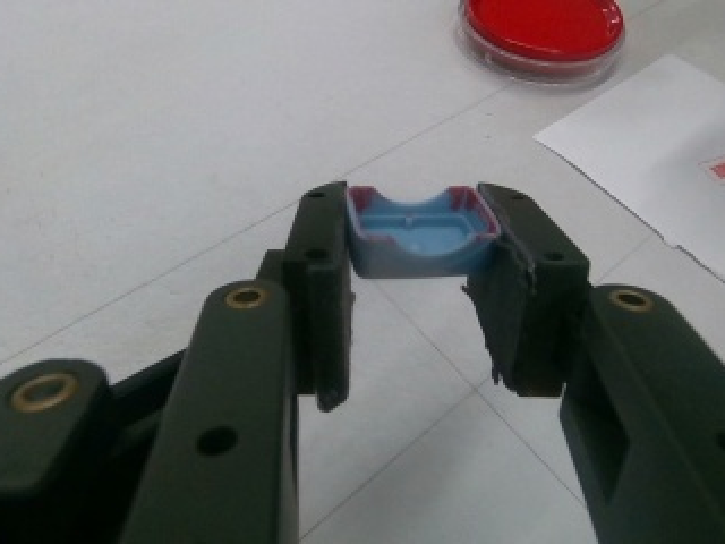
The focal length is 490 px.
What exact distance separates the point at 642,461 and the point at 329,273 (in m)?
0.048

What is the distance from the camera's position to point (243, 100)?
0.209 m

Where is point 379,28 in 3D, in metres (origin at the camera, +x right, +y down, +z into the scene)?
(0.009, -0.121, 0.243)

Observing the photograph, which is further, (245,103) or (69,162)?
(245,103)

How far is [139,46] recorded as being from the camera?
0.228m

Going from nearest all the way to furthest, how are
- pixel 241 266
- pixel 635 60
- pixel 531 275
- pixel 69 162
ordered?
pixel 531 275
pixel 241 266
pixel 69 162
pixel 635 60

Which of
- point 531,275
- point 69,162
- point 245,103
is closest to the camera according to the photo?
point 531,275

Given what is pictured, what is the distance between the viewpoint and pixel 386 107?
0.209 meters

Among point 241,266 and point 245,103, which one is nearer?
point 241,266

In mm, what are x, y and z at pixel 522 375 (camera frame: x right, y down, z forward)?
(27, 18, 83)

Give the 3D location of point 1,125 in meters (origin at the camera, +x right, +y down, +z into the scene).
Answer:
(-0.142, -0.058, 0.195)

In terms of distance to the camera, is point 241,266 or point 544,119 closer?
point 241,266

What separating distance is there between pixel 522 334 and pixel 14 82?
0.236m

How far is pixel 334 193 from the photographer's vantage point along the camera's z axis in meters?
0.102

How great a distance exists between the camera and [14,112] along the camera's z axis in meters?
0.200

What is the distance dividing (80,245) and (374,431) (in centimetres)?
11.4

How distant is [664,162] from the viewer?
19.6cm

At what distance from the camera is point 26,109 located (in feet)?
0.659

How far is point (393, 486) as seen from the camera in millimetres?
125

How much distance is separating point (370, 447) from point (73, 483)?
90 mm

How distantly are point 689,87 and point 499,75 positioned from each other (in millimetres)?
91

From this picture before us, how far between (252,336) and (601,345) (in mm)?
47

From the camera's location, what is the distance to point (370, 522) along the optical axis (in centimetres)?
12.0
